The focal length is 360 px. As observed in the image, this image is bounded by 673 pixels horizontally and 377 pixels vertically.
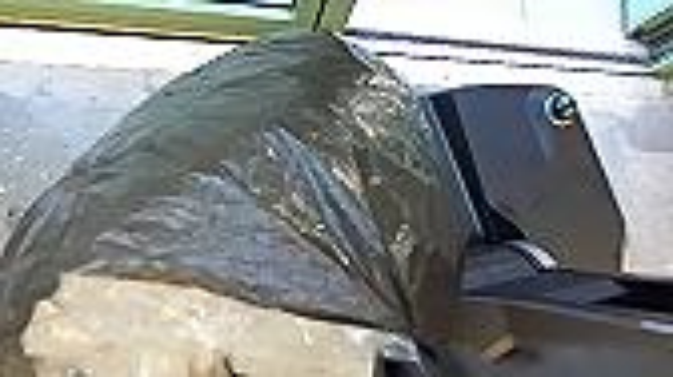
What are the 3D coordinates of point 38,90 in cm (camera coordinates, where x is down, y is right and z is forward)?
(-18.4, -55.7, 67.7)

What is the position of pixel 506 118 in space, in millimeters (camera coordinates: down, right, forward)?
(-110, 266, 567)

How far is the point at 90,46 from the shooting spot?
720 millimetres

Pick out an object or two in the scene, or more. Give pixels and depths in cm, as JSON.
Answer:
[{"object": "pale strip", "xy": [422, 62], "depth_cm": 94.0}]

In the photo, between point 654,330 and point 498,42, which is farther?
point 498,42

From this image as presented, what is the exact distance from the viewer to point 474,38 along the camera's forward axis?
0.97 metres

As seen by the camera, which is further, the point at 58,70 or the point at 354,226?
the point at 58,70

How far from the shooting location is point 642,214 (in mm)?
1005

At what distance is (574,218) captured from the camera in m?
0.54

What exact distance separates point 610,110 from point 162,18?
119.3 centimetres

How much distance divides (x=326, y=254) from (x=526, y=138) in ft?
1.75

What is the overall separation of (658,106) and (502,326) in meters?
1.28

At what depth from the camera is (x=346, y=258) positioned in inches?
5.22

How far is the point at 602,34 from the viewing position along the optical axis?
3.619 feet

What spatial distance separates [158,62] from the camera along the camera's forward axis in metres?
0.74

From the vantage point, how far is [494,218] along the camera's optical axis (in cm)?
51.3

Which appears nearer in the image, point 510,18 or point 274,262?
point 274,262

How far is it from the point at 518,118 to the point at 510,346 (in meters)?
0.44
